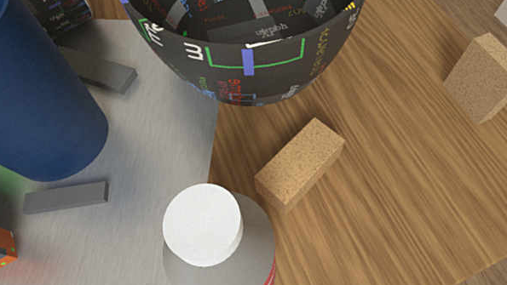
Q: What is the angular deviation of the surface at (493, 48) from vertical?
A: 90°.
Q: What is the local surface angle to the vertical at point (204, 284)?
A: 26°.
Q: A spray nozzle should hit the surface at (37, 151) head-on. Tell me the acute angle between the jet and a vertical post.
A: 88°.
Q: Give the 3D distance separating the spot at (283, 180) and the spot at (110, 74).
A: 0.211m.
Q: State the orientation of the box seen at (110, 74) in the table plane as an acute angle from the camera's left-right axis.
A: 22°.
